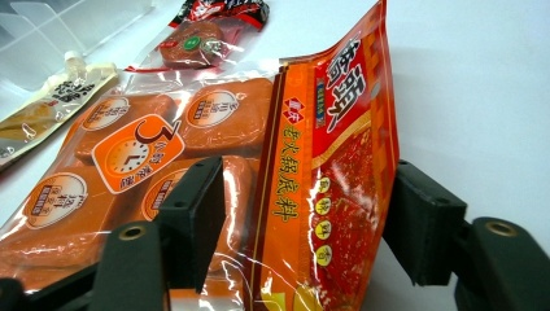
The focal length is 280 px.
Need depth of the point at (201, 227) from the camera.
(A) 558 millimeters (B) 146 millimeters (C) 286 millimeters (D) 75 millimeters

D

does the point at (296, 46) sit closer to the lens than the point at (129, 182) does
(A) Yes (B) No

B

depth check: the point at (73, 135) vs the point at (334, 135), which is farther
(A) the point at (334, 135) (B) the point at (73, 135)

B

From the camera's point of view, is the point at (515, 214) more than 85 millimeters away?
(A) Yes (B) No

A

